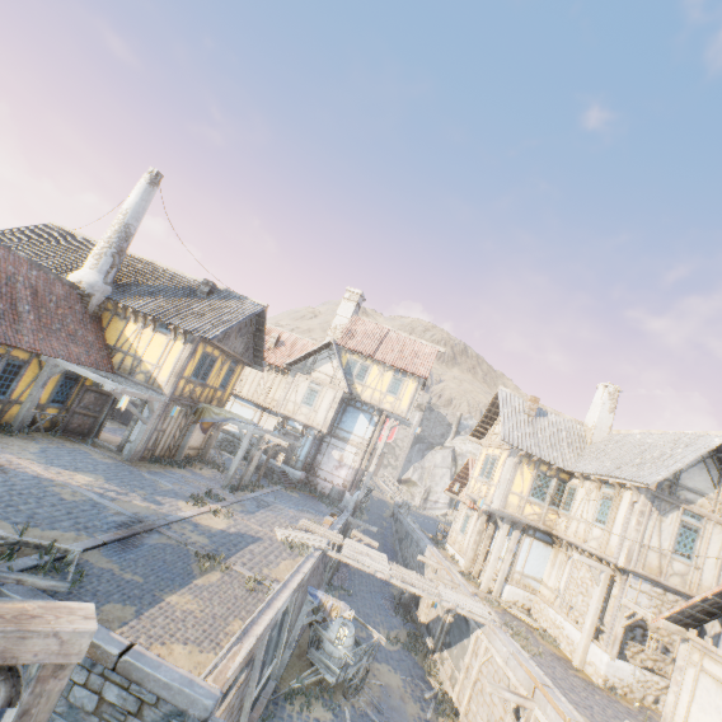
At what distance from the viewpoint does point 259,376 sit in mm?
30036

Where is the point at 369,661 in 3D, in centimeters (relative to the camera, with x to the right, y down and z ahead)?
(30, 1039, 1382)

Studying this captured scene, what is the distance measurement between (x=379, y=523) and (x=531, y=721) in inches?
948

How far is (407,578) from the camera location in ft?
51.8

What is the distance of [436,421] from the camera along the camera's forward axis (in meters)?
65.9

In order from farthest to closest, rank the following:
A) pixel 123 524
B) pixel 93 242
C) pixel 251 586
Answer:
pixel 93 242, pixel 123 524, pixel 251 586

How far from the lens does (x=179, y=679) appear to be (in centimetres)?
643

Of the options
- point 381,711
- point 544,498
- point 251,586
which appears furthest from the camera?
point 544,498

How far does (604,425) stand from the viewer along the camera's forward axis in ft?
68.9

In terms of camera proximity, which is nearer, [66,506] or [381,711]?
[66,506]

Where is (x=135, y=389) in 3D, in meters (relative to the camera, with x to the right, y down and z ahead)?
(-8.77, 1.16, 16.05)

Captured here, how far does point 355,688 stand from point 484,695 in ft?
14.6

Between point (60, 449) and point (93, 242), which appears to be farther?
point (93, 242)

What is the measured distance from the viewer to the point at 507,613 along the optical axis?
58.6ft

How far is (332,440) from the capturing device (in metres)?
28.0

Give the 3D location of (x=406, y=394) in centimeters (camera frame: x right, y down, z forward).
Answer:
(311, 238, 2766)

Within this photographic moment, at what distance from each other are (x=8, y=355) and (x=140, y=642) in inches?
453

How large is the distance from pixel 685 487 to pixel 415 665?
42.9 ft

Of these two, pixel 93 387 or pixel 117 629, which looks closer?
pixel 117 629

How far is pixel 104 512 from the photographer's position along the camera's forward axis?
36.8 feet

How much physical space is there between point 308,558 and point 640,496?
1251 centimetres

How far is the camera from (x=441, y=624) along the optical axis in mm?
18338

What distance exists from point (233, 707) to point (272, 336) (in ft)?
81.9
